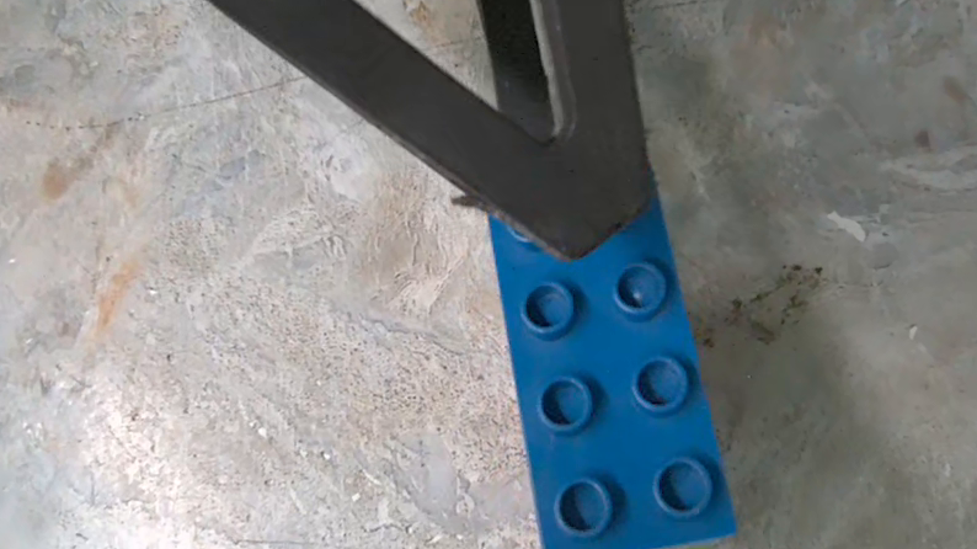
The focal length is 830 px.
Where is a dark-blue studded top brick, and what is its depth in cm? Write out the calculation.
Location: (614, 390)
Edges: (520, 397), (698, 366)
Apparent size = sqrt((698 - 520)**2 + (397 - 366)**2) = 181 px
Real size ~ 3.3 cm
Depth = focal length * real size / apparent size = 830 * 3.3 / 181 = 15.1 cm
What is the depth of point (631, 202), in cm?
11.8
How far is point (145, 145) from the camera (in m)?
0.251
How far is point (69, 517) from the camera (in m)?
0.227
